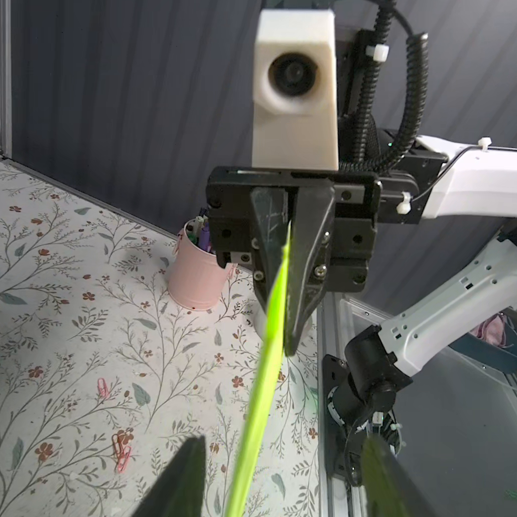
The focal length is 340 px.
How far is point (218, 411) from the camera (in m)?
0.453
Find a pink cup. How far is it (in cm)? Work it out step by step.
Position in the image: (196, 276)
Opposite edges: (174, 260), (223, 285)
Span in the image = sqrt((223 - 174)**2 + (285 - 260)**2) = 55 px
Physical span ~ 8.6 cm
Distance = focal length * physical span / span in the image = 340 * 8.6 / 55 = 53.2 cm
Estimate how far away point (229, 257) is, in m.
0.222
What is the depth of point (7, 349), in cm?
39.5
